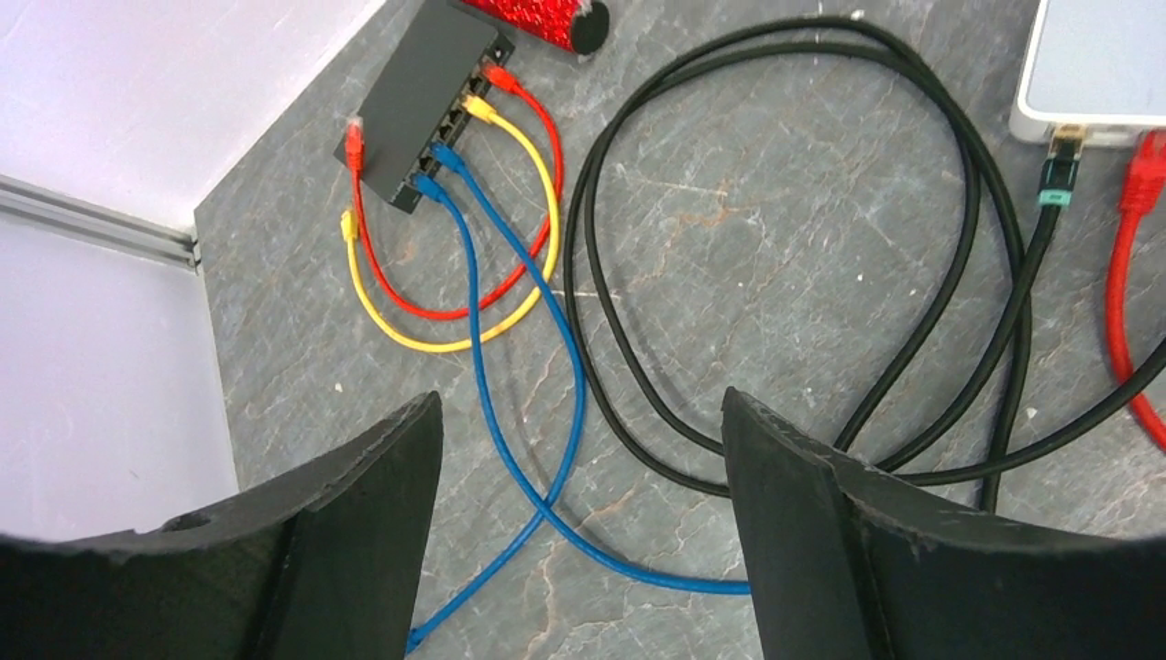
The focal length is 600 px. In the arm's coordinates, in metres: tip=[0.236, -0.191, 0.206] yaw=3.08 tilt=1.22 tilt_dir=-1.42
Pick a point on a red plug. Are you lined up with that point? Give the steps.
Red plug: pixel (1135, 189)
Spot straight below the gripper: (770, 456)
Gap right in the image ~ 0.165 m
Gap up in the image ~ 0.101 m
Image right, in the arm's axes = (cos(yaw), sin(yaw)) = (cos(3.08), sin(3.08)) = (-0.998, 0.062)
Image up, in the arm's axes = (-sin(yaw), cos(yaw)) = (-0.062, -0.998)
Move = gap right * image right + gap up * image up = 0.165 * (-0.998, 0.062) + 0.101 * (-0.062, -0.998) = (-0.171, -0.091) m
New position = tip + move = (0.236, -0.191) + (-0.171, -0.091) = (0.065, -0.282) m
Length of the move = sqrt((-0.171)**2 + (-0.091)**2) = 0.194 m
Lined up (within 0.02 m)? 0.194 >= 0.02, so no
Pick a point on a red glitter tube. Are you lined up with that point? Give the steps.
Red glitter tube: pixel (560, 26)
Spot straight below the gripper: (770, 456)
Gap right in the image ~ -0.106 m
Gap up in the image ~ 0.288 m
Image right, in the arm's axes = (cos(yaw), sin(yaw)) = (cos(3.08), sin(3.08)) = (-0.998, 0.062)
Image up, in the arm's axes = (-sin(yaw), cos(yaw)) = (-0.062, -0.998)
Move = gap right * image right + gap up * image up = -0.106 * (-0.998, 0.062) + 0.288 * (-0.062, -0.998) = (0.088, -0.294) m
New position = tip + move = (0.236, -0.191) + (0.088, -0.294) = (0.324, -0.485) m
Length of the move = sqrt(0.088**2 + (-0.294)**2) = 0.307 m
Lined up (within 0.02 m)? 0.307 >= 0.02, so no
